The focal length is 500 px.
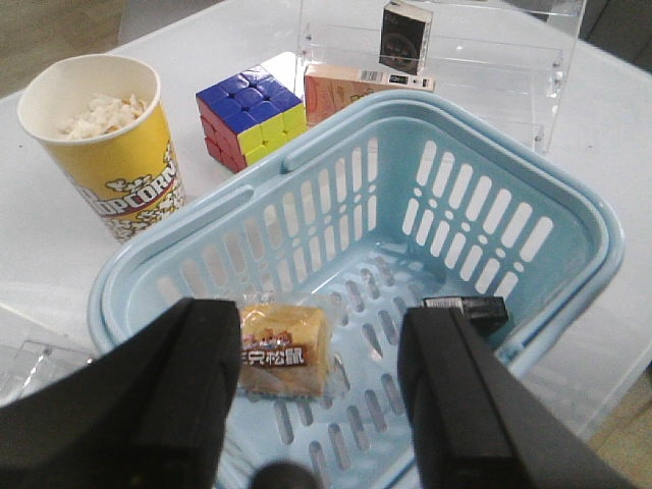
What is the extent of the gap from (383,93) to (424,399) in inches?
14.12

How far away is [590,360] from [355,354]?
0.727 feet

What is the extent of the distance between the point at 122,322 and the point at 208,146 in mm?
358

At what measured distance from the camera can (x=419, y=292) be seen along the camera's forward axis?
1.664 feet

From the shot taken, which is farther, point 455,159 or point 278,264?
point 278,264

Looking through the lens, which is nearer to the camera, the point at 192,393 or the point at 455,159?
the point at 192,393

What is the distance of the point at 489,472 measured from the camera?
0.236ft

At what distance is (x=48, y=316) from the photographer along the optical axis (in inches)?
20.02

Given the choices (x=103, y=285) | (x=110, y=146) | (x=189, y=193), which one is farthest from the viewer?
(x=189, y=193)

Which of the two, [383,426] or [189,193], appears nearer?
[383,426]

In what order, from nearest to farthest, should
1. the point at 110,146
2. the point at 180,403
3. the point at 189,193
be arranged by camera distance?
the point at 180,403
the point at 110,146
the point at 189,193

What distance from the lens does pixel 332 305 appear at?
50.2cm

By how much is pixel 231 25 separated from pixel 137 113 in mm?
402

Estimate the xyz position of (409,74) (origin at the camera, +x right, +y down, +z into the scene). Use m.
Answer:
(0.097, -0.174, 0.593)

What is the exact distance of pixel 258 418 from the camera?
439 mm

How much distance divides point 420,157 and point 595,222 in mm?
156

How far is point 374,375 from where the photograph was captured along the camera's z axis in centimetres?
45.9

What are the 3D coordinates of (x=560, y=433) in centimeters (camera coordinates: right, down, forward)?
(3.4, 3.1, 7.4)

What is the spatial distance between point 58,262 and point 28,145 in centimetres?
20.4

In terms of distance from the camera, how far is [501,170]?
38.7cm

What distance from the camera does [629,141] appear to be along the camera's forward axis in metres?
0.64

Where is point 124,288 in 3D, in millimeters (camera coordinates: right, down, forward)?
(-130, 43, 323)

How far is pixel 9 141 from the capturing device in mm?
660
